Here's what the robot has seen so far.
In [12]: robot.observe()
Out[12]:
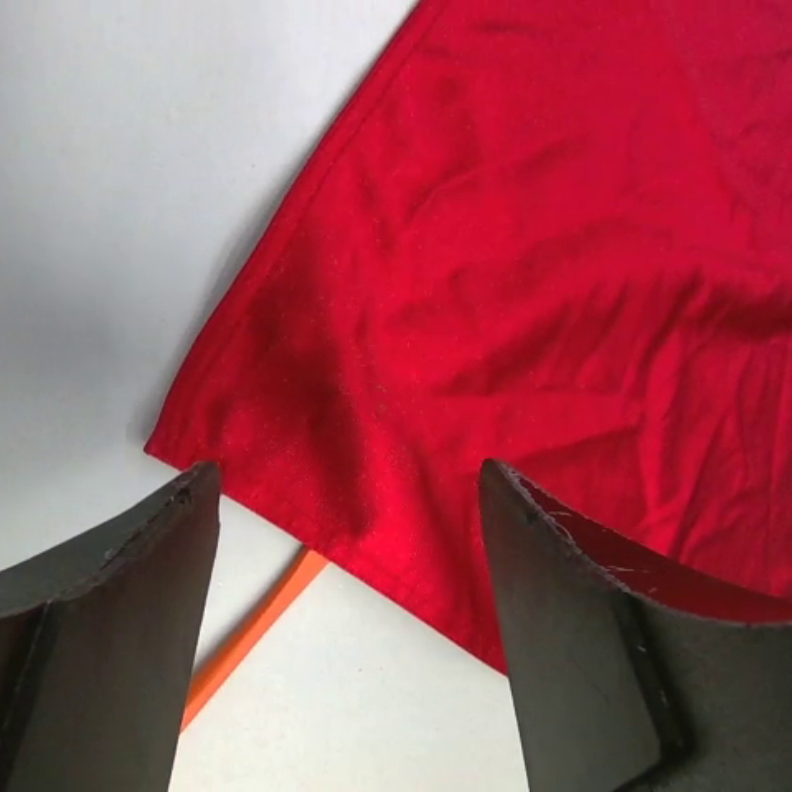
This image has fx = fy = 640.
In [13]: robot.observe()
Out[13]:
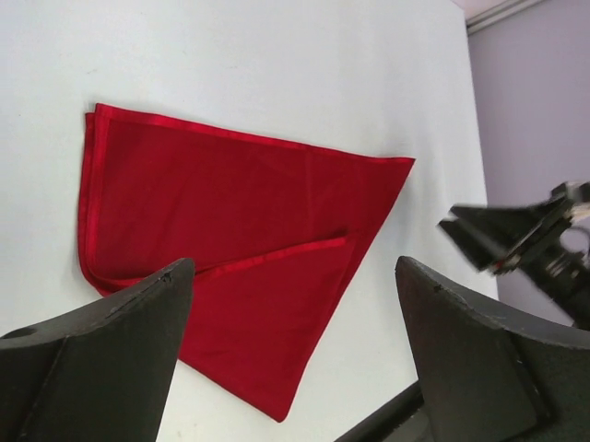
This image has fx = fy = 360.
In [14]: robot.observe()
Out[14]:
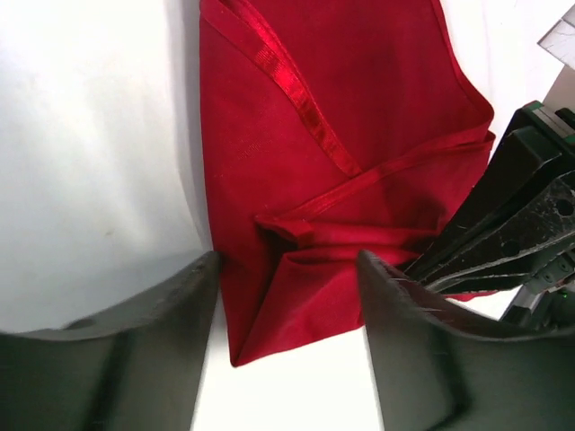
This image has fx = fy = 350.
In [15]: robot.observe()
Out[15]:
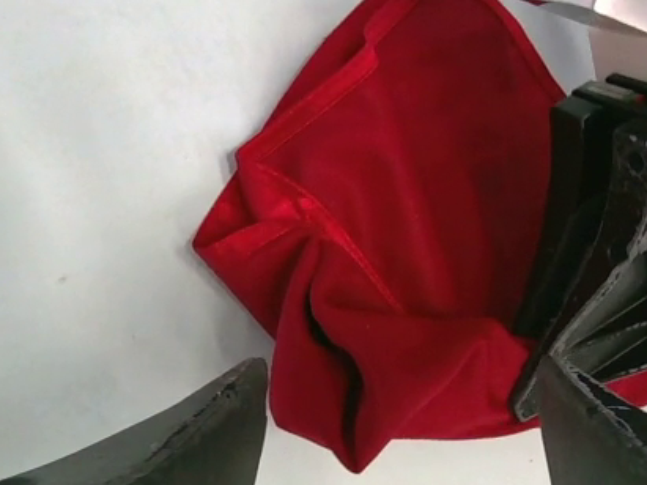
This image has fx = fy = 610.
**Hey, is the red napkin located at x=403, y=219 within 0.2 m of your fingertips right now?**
Yes.

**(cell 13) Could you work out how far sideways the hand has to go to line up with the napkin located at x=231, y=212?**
Left 0.064 m.

